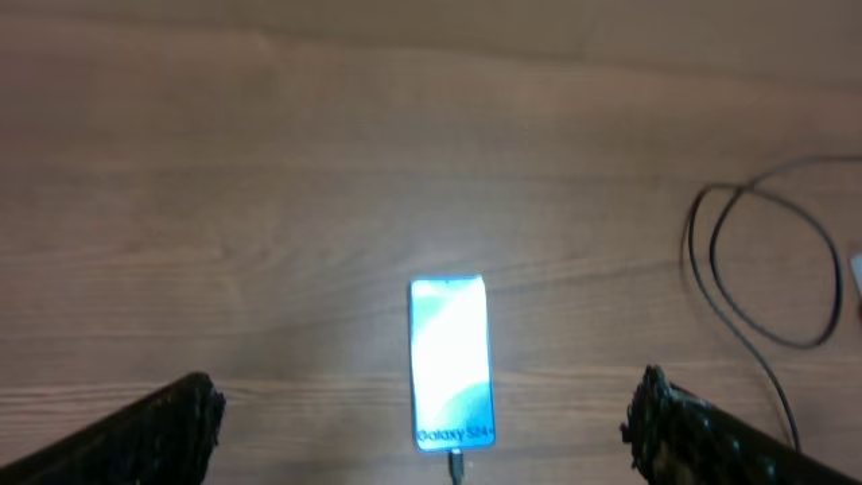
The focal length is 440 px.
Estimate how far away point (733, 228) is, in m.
0.522
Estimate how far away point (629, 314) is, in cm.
46.8
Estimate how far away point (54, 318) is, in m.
0.380
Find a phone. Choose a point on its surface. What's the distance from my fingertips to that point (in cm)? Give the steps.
Where the fingertips would meet: at (427, 398), depth ≈ 9.5 cm
Phone: at (450, 338), depth ≈ 42.2 cm
Forward = object depth - fingertip depth = 42.2 - 9.5 = 32.7 cm
Right of the fingertips ≈ 1.8 cm
Down from the fingertips ≈ 5.8 cm
Distance = √(forward² + right² + down²) = √(32.7² + 1.8² + 5.8²) = 33.3 cm
